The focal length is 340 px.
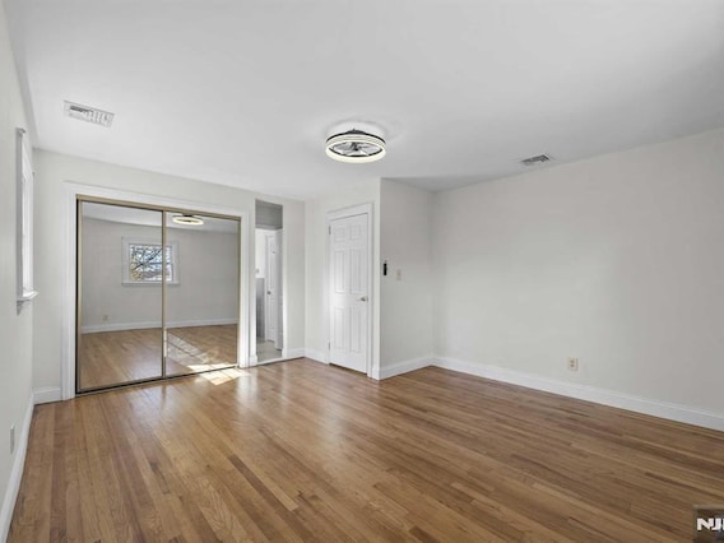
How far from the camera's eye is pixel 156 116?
2672 millimetres

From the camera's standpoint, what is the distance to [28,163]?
2.87 meters

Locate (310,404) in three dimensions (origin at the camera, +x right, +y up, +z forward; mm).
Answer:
(-517, -1338, 3408)

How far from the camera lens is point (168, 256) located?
430cm

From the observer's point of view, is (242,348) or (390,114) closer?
(390,114)

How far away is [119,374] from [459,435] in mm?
3844

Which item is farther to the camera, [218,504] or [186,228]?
[186,228]

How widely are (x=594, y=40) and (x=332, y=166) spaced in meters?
2.57

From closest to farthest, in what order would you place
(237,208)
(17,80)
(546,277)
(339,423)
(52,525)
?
(52,525) → (17,80) → (339,423) → (546,277) → (237,208)

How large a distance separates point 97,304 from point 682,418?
19.4 feet

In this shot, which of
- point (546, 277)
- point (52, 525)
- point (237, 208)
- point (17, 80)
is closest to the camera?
point (52, 525)

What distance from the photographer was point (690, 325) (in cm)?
295

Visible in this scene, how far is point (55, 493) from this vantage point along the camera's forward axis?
2013mm

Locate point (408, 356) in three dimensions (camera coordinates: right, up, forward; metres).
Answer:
(0.64, -1.16, 4.62)

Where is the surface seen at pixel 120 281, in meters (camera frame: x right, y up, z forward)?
(-2.80, -0.11, 3.96)

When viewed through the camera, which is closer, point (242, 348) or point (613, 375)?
point (613, 375)

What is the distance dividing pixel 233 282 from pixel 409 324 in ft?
8.27

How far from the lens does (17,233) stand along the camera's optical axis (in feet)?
7.28

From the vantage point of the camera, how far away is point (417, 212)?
15.8 feet

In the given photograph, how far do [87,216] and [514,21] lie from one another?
4337mm

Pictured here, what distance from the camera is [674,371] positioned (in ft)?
9.88

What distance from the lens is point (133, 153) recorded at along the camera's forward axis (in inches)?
137

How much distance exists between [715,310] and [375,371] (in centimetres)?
331
